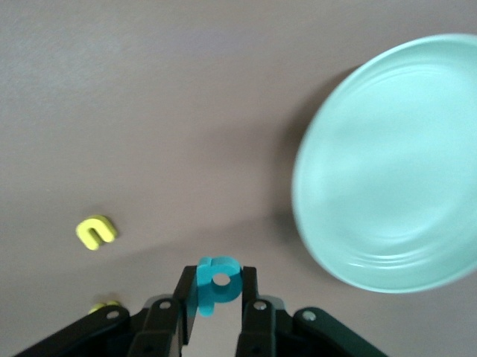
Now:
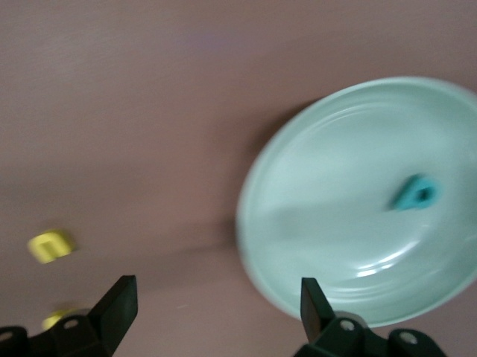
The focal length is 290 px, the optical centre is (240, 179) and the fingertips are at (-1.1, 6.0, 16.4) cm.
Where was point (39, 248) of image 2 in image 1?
[86, 233]
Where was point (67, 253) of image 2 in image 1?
[112, 238]
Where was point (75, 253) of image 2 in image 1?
[119, 238]
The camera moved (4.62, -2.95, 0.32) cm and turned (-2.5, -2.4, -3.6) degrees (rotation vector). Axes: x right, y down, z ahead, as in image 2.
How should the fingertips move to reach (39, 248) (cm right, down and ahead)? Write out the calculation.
In image 1: (86, 233)
Lens distortion: small
Corrected for the turn = (86, 233) rotated by (2.5, 2.4, 3.6) degrees = (100, 210)
Shift in x = 100 - 39 = 61 px
Pixels from centre = 100 - 240 = -140 px
Depth = (focal length * move right - pixels from centre * move ahead) / shift = (290 * 4.62 - (-140) * 0.32) / 61 = (1339.8 - (-44.8)) / 61 = 1384.6 / 61 = 22.7 cm
Right of the camera ~ -16.0 cm
Down from the camera ~ 5.4 cm
Offset = (right, down, depth) - fingertips = (-16.0, 5.4, 22.7) - (-1.1, 6.0, 16.4) = (-14.9, -0.6, 6.3) cm
Between the fingers? no
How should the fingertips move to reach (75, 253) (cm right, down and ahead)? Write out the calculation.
In image 1: (119, 238)
Lens distortion: small
Corrected for the turn = (119, 238) rotated by (2.5, 2.4, 3.6) degrees = (131, 217)
Shift in x = 131 - 75 = 56 px
Pixels from centre = 131 - 240 = -109 px
Depth = (focal length * move right - pixels from centre * move ahead) / shift = (290 * 4.62 - (-109) * 0.32) / 56 = (1339.8 - (-34.88)) / 56 = 1374.68 / 56 = 24.5 cm
Right of the camera ~ -14.2 cm
Down from the camera ~ 6.3 cm
Offset = (right, down, depth) - fingertips = (-14.2, 6.3, 24.5) - (-1.1, 6.0, 16.4) = (-13.1, 0.3, 8.1) cm
Between the fingers? no
